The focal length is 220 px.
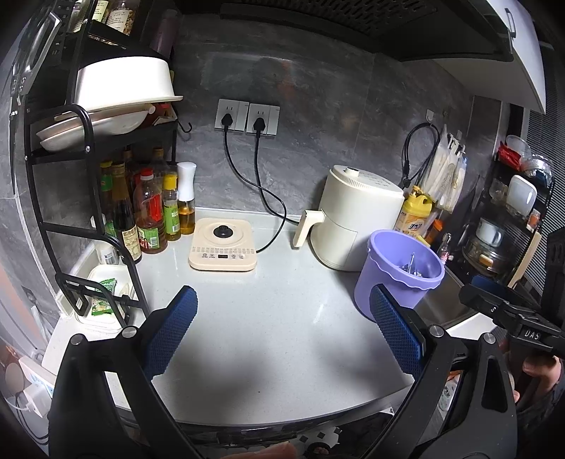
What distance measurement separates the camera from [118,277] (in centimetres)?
38.1

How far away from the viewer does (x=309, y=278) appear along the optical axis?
54.6 centimetres

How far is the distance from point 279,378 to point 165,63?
54.5 centimetres

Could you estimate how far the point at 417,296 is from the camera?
369mm

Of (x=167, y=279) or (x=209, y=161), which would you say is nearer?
(x=167, y=279)

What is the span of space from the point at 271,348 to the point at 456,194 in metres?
0.911

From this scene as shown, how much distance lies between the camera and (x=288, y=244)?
2.204 feet

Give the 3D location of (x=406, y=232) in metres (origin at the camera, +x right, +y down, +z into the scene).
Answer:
(0.498, 0.020, 0.766)

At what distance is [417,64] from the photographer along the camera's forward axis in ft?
1.644

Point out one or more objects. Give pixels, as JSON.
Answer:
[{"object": "black rack", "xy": [84, 197]}]

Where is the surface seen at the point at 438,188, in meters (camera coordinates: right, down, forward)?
(0.615, -0.153, 0.683)

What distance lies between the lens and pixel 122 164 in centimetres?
34.9

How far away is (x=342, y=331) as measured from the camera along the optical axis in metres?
0.412

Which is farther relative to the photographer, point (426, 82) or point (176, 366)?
point (426, 82)

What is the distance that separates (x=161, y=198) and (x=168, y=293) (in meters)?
0.234

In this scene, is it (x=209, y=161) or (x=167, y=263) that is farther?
(x=209, y=161)

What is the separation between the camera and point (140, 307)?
11.49 inches

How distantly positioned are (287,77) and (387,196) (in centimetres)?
42.3
